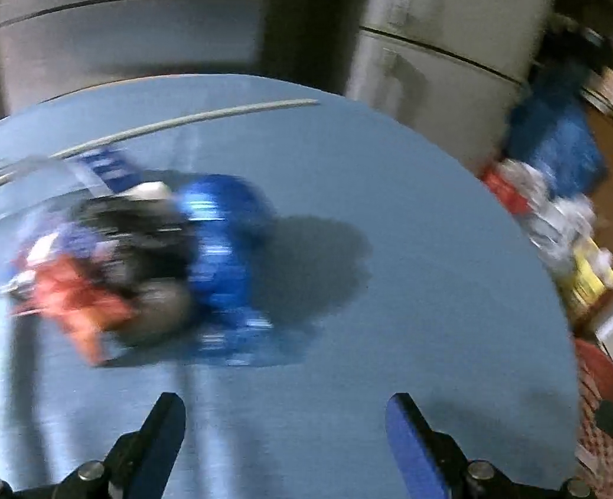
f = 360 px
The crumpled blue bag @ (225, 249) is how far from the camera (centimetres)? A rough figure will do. 21 centimeters
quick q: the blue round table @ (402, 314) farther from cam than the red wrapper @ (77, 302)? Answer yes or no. yes
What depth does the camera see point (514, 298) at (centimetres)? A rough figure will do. 31 centimeters
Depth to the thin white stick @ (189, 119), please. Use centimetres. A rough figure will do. 44 centimeters
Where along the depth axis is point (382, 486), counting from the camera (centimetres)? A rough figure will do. 17 centimeters
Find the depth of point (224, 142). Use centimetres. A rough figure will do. 41 centimeters
